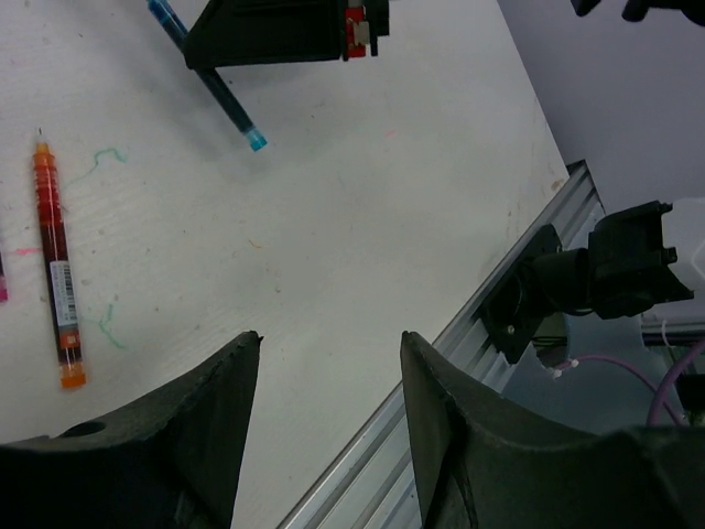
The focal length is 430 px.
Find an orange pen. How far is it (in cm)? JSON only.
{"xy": [62, 300], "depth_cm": 19.5}
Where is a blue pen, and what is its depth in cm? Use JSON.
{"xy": [216, 87], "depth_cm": 23.1}
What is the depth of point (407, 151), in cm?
39.1
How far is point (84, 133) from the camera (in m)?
0.22
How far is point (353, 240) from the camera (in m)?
0.33
